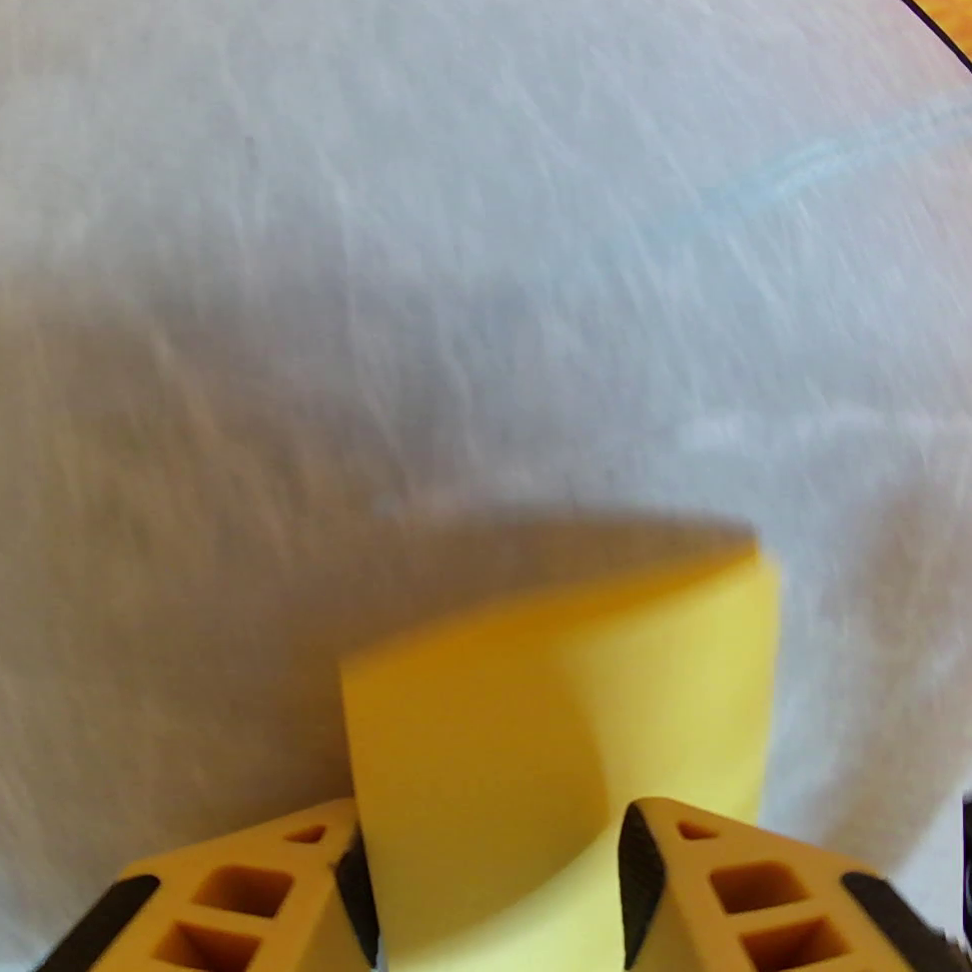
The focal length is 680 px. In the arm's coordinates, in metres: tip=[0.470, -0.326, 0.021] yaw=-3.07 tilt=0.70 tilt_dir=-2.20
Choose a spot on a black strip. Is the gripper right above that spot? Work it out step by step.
Black strip: pixel (122, 902)
Where the gripper would land: (447, 795)
Gap right in the picture ≈ -0.049 m
Gap up in the picture ≈ -0.001 m
Picture right, in the arm's axes = (cos(yaw), sin(yaw)) = (cos(-3.07), sin(-3.07)) = (-0.997, -0.072)
Picture up, in the arm's axes = (-sin(yaw), cos(yaw)) = (0.072, -0.997)
Move = gap right × picture right + gap up × picture up = -0.049 × (-0.997, -0.072) + (-0.001) × (0.072, -0.997) = (0.049, 0.005) m
Target = tip + move = (0.470, -0.326) + (0.049, 0.005) = (0.519, -0.321) m
Length of the move = √(0.049² + 0.005²) = 0.049 m
Lined up (within 0.02 m)? 0.049 ≥ 0.02, so no
